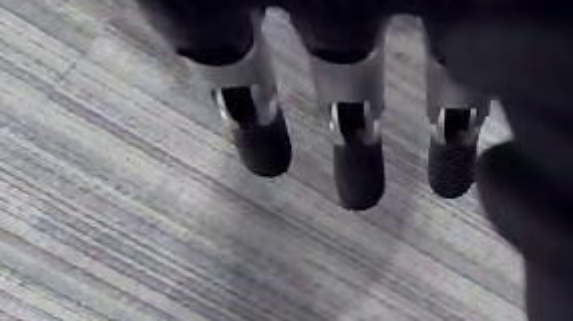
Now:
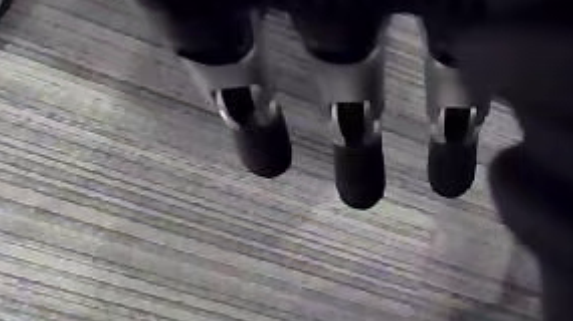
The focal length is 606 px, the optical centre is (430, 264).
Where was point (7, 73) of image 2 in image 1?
[89, 140]
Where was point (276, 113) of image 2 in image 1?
on the gripper
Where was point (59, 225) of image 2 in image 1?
[98, 289]
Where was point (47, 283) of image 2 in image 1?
out of view
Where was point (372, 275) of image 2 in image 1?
out of view
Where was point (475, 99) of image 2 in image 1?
on the gripper
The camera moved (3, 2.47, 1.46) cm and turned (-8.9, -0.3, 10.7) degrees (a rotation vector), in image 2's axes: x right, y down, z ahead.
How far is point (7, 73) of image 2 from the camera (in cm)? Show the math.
Same point in image 1: (89, 140)
Lens distortion: small
Corrected for the turn = (89, 140) rotated by (8.9, 0.3, -10.7) degrees = (54, 108)
Parallax in x = 54 − 7 = 47 px
Pixels from centre = 54 − 430 = -376 px
Depth = (focal length × move right − pixels from centre × move ahead) / parallax = (606 × 3 − (-376) × 1.46) / 47 = (1818 − (-548.96)) / 47 = 2366.96 / 47 = 50.4 cm
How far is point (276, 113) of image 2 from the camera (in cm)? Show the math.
Same point in image 1: it moves with the camera, so can't triangulate
Estimated depth ≈ 16.7 cm
